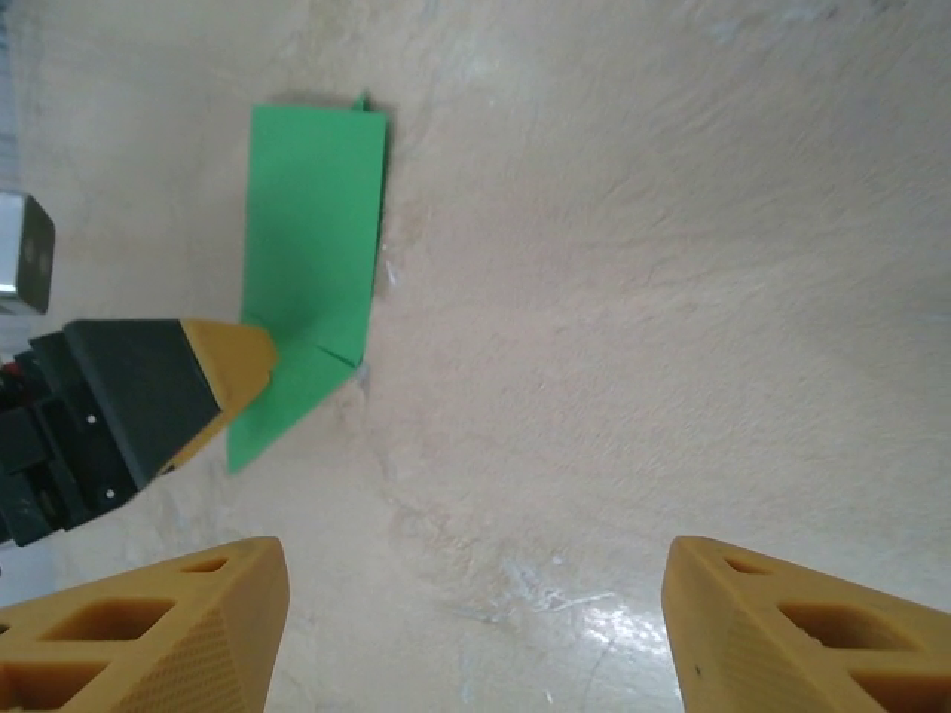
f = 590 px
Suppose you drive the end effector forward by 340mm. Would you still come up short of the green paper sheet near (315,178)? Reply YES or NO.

NO

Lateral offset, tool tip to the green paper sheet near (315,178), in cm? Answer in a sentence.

For the fingers to line up with the green paper sheet near (315,178), the hand should shift 7cm to the left.

